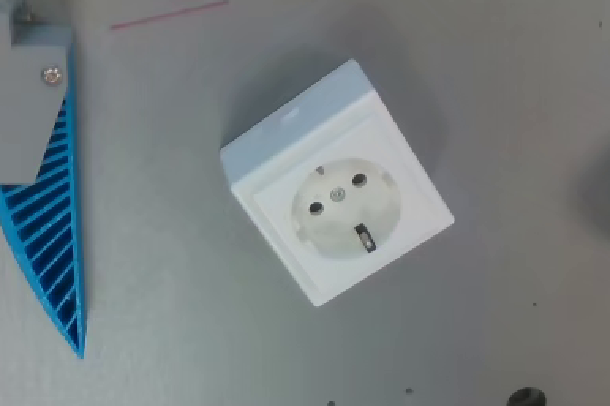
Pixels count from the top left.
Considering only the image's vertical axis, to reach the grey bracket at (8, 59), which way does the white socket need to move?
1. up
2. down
1.

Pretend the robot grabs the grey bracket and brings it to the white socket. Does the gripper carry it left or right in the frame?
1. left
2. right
2.

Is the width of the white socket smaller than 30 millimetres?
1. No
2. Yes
1.

